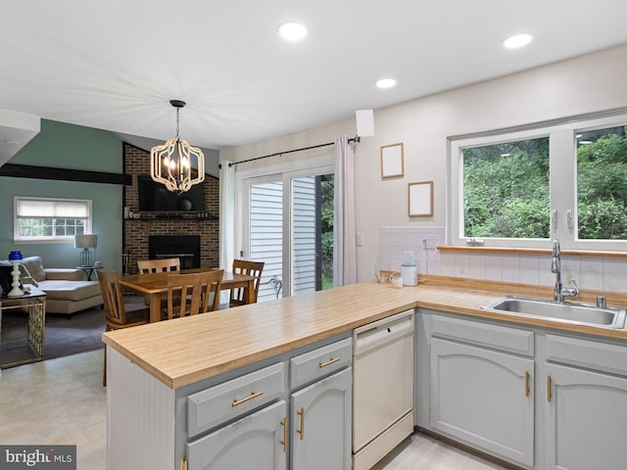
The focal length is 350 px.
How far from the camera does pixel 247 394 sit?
4.00 feet

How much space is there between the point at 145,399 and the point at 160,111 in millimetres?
2822

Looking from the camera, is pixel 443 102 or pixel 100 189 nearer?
pixel 443 102

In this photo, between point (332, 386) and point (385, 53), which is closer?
point (332, 386)

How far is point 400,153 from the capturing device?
2.97 meters

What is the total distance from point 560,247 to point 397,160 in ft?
4.40

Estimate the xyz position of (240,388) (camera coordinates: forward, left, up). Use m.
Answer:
(1.20, 0.25, -0.52)

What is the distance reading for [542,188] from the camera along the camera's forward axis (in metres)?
2.36

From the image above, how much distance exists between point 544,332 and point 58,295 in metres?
5.73

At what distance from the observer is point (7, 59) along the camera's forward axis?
89.0 inches

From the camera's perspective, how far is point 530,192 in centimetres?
242

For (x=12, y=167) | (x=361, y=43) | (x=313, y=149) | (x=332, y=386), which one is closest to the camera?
(x=332, y=386)

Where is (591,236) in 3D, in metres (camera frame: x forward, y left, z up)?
(2.17, -1.70, -0.01)

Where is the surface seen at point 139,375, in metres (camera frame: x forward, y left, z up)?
(1.23, 0.60, -0.49)

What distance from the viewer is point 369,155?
3203 mm

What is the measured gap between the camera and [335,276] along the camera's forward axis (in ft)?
11.3

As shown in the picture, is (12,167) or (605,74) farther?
(12,167)

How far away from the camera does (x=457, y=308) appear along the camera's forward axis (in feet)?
6.52

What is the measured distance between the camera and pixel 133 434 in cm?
126

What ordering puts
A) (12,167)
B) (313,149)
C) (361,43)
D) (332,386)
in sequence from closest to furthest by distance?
1. (332,386)
2. (361,43)
3. (313,149)
4. (12,167)

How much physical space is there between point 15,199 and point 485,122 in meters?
7.41

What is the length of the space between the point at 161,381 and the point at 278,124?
3058mm

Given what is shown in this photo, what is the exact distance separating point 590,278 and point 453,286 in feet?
2.68
